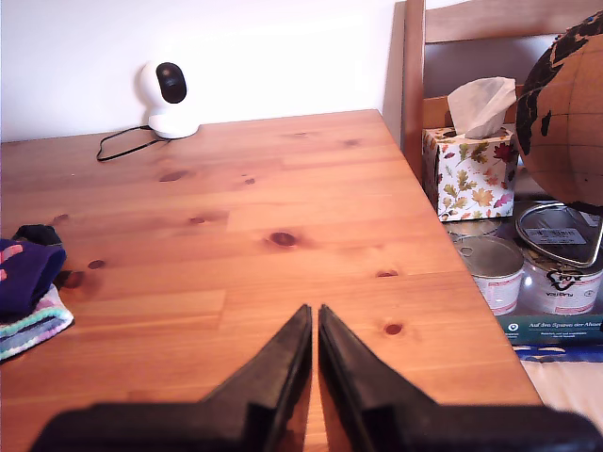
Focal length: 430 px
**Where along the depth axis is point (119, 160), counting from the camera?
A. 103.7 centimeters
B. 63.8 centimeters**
B

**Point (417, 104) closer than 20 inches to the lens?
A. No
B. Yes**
A

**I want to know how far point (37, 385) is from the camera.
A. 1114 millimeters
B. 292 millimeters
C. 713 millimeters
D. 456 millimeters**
B

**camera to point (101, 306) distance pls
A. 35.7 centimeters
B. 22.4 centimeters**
A

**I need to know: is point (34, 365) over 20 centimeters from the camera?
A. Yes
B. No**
A

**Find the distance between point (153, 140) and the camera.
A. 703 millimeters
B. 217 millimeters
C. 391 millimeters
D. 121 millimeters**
A

